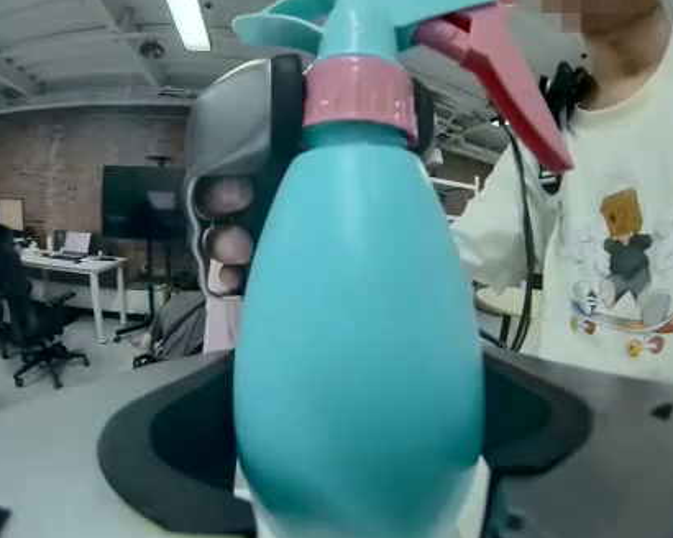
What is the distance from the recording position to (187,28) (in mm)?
1084

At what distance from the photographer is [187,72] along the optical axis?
2103mm

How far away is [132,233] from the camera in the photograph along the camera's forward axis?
220.1cm

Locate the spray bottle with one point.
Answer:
(355, 353)

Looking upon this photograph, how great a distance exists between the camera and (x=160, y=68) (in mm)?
1886

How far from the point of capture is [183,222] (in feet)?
7.605

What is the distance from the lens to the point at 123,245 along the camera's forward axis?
2.450 metres

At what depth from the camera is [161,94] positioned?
7.095ft
